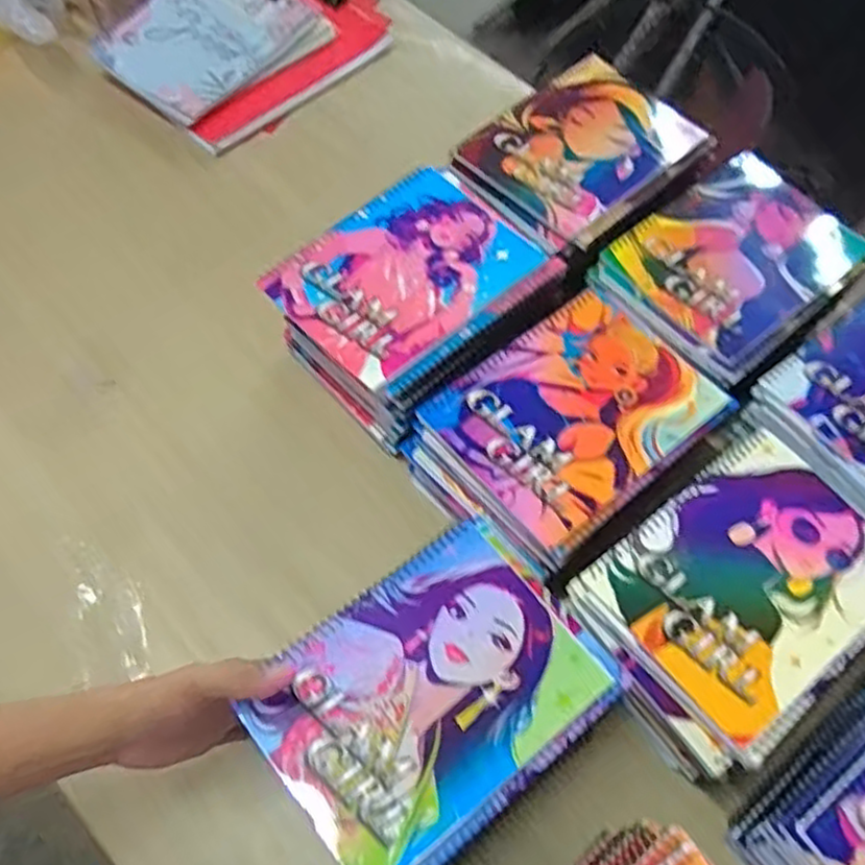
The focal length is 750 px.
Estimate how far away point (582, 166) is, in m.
0.693
